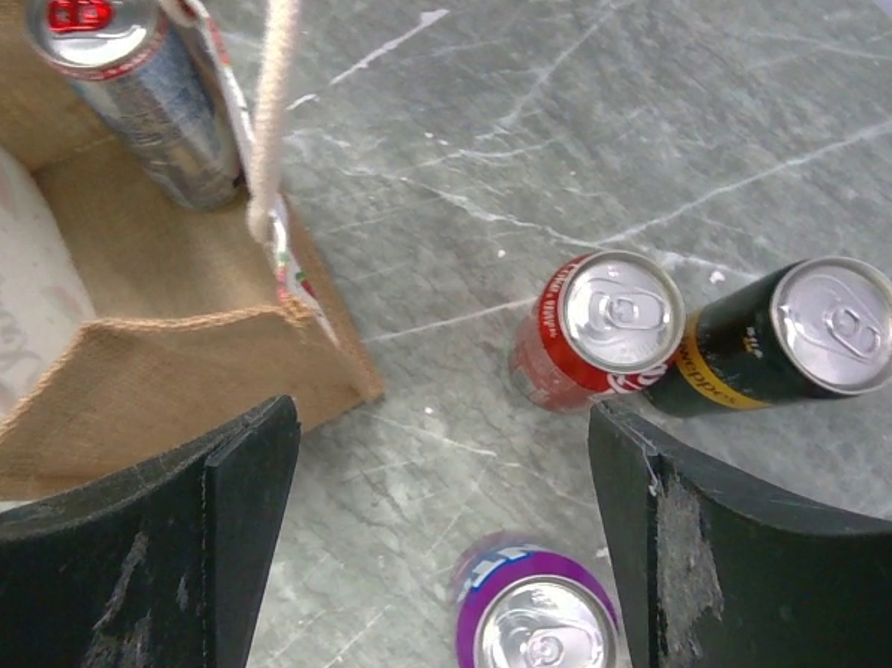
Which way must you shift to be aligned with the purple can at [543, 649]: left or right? I'd say right.
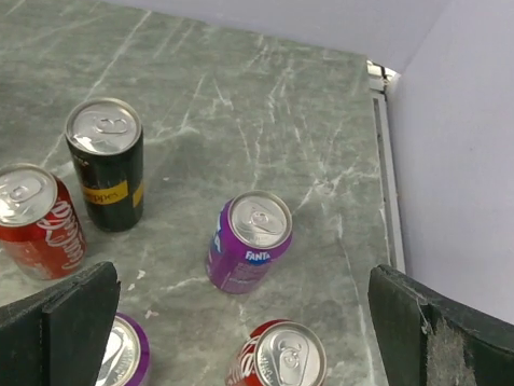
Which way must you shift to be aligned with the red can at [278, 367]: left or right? I'd say right.
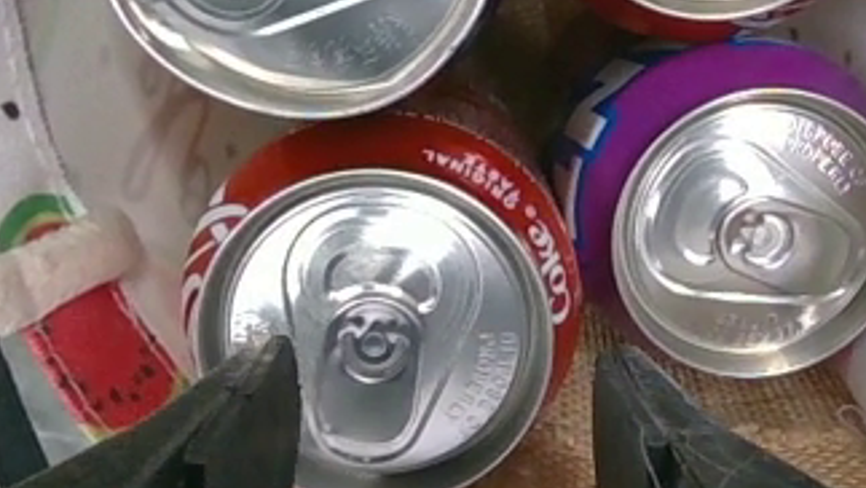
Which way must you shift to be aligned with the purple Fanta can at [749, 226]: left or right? I'd say right.
